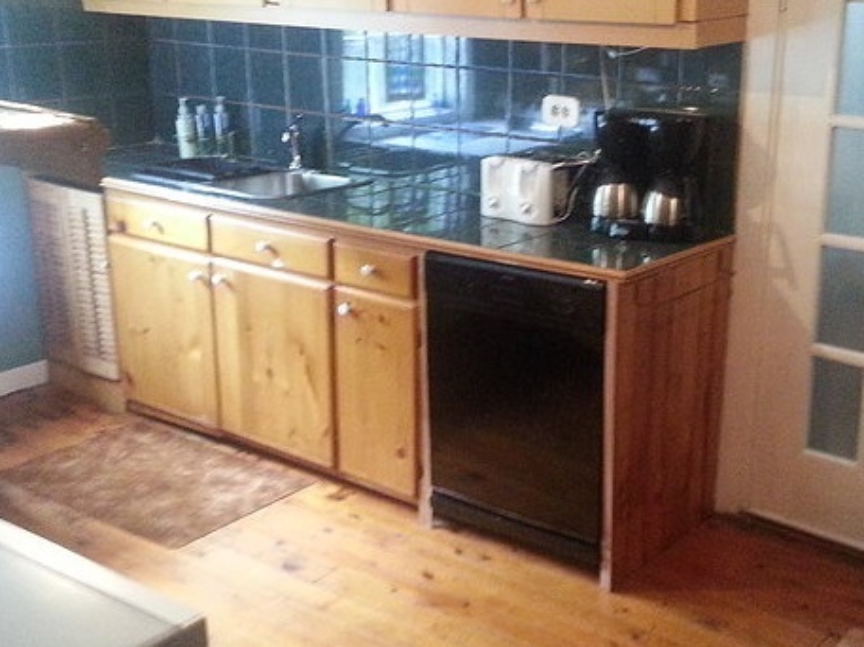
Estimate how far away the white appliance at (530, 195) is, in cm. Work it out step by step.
Opposite edges: (480, 162), (592, 164)
Physical size ≈ 31.4 cm
Size in pixels = √((592 − 480)² + (164 − 162)²) = 112 px
Focal length ≈ 1160 px
Distance = focal length × physical size ÷ size in pixels = 1160 × 31.4 ÷ 112 = 325.2 cm
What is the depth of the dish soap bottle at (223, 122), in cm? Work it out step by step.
Opposite edges: (221, 96), (225, 155)
Physical size ≈ 22.0 cm
Size in pixels = √((225 − 221)² + (155 − 96)²) = 59 px
Distance = focal length × physical size ÷ size in pixels = 1160 × 22.0 ÷ 59 = 432.5 cm
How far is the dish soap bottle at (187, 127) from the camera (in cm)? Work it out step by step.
Opposite edges: (183, 96), (187, 158)
Physical size ≈ 23.2 cm
Size in pixels = √((187 − 183)² + (158 − 96)²) = 62 px
Distance = focal length × physical size ÷ size in pixels = 1160 × 23.2 ÷ 62 = 434.1 cm
